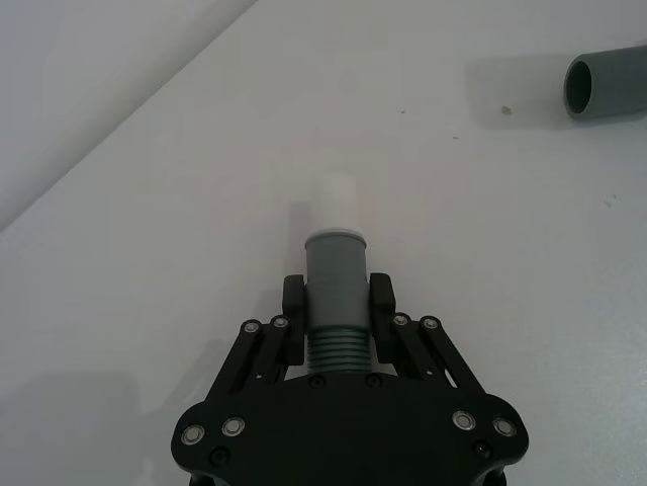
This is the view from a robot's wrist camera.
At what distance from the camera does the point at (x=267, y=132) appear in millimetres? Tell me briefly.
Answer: Roughly 162mm from the viewpoint.
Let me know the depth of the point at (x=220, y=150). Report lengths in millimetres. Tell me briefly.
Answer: Depth: 159mm.
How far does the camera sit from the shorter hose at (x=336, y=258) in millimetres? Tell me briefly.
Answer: About 147mm.
